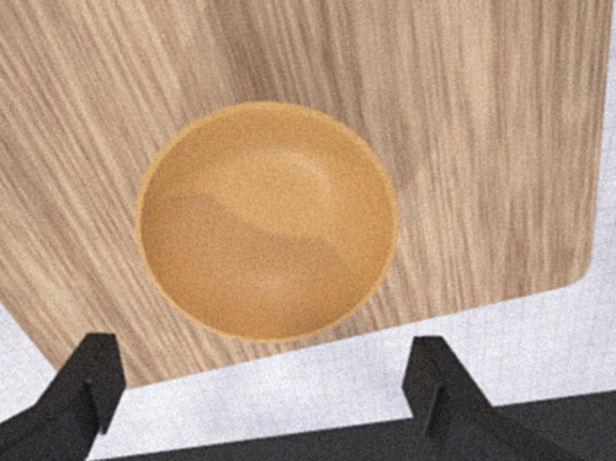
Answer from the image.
The TCP reaches point 380,402 after a tool-frame translation of 9.1 cm to the right, 16.5 cm down and 14.2 cm forward.
Relative to where the gripper currently aims, point 424,22 lies 7.3 cm to the right and 8.7 cm up.
The distance between the camera and the bowl at 267,223 comes out to 23.9 cm.
